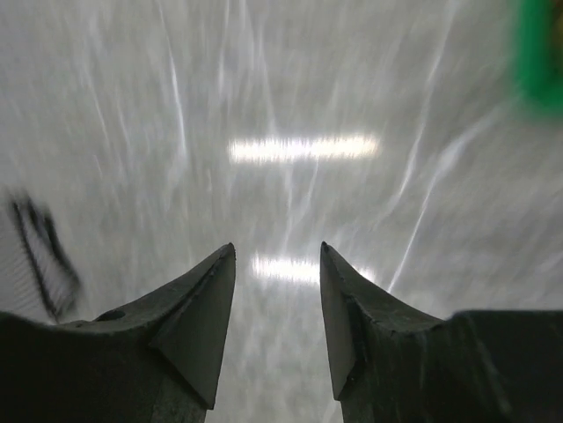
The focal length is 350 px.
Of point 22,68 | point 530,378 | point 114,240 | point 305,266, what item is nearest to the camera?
point 530,378

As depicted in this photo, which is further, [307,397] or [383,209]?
[307,397]

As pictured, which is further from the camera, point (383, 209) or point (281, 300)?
point (281, 300)

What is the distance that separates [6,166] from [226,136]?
416mm

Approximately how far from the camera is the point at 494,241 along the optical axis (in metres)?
0.26

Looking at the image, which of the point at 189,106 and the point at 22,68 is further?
the point at 22,68

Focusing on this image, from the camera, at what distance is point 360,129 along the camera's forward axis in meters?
0.29

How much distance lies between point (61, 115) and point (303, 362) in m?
0.44

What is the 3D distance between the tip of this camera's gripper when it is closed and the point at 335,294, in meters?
0.05

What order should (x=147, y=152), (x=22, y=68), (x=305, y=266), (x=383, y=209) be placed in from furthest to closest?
(x=22, y=68) → (x=147, y=152) → (x=305, y=266) → (x=383, y=209)

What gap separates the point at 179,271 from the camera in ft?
1.32

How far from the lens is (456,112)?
0.26 meters

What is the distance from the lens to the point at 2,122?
51.7 cm

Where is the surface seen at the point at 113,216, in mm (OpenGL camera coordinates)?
(-225, -8, -439)

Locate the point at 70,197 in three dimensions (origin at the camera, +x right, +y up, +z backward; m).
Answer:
(-0.300, 0.016, -0.471)

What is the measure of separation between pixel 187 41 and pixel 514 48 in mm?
293

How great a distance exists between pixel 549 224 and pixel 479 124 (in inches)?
3.41

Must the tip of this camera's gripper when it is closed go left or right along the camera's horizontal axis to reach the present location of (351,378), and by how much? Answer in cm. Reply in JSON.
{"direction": "right", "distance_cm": 1.9}

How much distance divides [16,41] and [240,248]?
443 millimetres

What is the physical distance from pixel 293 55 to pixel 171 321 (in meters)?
0.29

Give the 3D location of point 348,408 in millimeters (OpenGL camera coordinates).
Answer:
(14, -45, -77)

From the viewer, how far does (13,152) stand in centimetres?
51.5

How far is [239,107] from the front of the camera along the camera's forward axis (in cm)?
33.9

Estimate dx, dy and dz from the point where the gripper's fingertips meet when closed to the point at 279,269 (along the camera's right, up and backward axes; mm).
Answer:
(-4, -41, -195)

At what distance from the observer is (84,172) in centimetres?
45.1

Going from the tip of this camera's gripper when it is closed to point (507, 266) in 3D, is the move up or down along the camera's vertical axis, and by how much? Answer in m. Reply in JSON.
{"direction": "down", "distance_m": 0.025}

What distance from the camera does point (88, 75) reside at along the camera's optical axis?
0.42m
